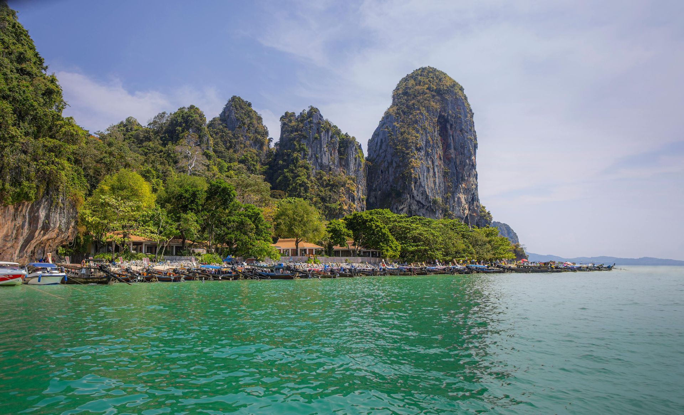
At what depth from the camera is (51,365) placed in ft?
30.3

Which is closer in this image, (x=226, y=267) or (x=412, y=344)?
(x=412, y=344)

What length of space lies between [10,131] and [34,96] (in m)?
4.93

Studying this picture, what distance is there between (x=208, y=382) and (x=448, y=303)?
1695 centimetres

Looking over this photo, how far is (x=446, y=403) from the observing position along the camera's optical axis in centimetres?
748

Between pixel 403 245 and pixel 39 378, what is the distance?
195 ft

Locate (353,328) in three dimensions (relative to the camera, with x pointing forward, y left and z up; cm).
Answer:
(1460, -45, -471)

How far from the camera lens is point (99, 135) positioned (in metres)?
68.4

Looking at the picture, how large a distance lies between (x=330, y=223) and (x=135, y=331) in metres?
53.0

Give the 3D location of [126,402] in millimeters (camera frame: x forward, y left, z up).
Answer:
(7062, 4041, -3654)

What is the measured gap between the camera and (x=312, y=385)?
8320 millimetres

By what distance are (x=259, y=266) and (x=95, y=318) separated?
28075mm

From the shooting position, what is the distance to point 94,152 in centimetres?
4709

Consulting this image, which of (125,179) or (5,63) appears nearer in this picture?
(5,63)

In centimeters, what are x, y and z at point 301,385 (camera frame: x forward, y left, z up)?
(831, 90, -393)

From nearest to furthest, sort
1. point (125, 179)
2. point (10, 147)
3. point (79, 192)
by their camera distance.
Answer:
point (10, 147)
point (79, 192)
point (125, 179)

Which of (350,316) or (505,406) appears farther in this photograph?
(350,316)

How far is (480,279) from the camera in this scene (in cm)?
4722

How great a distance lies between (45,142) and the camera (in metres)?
30.5

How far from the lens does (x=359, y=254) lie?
7238cm

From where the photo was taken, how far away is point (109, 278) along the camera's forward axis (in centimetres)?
3088

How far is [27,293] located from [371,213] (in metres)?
55.9

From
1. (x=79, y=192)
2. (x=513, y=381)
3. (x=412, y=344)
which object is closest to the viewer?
(x=513, y=381)
